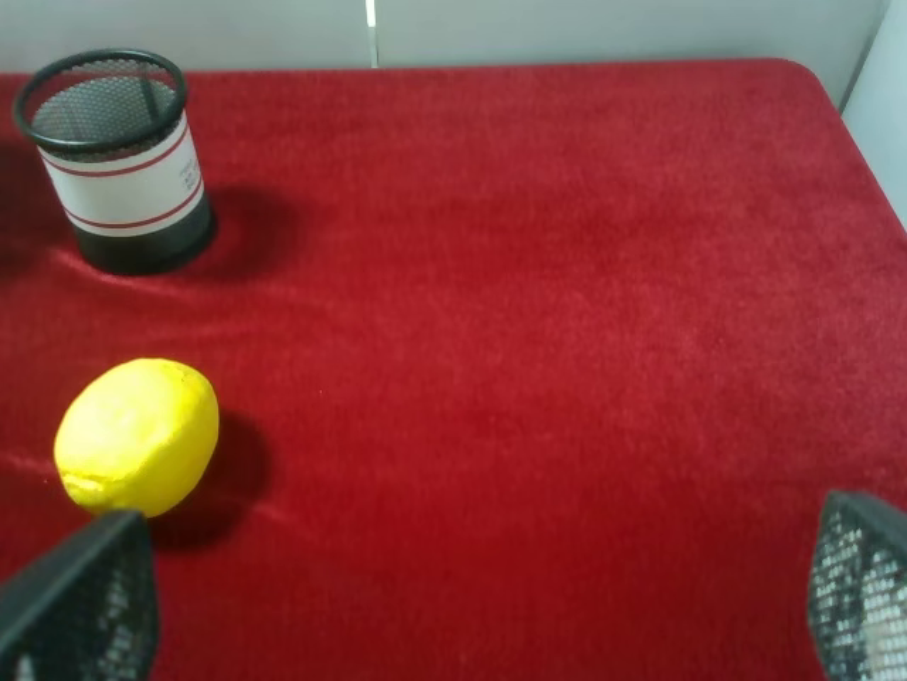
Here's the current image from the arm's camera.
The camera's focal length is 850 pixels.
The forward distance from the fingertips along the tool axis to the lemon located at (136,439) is 0.228 m.
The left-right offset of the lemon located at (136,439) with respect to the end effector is 0.139 m to the left.
